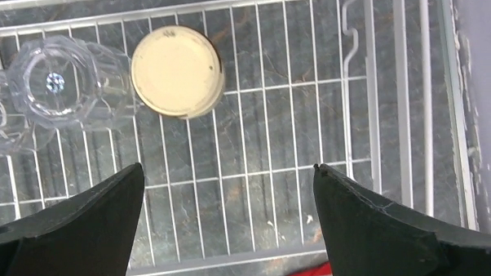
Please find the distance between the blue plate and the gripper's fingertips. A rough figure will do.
not in the image
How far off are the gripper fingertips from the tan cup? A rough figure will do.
0.11 meters
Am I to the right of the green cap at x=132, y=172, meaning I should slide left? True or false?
not visible
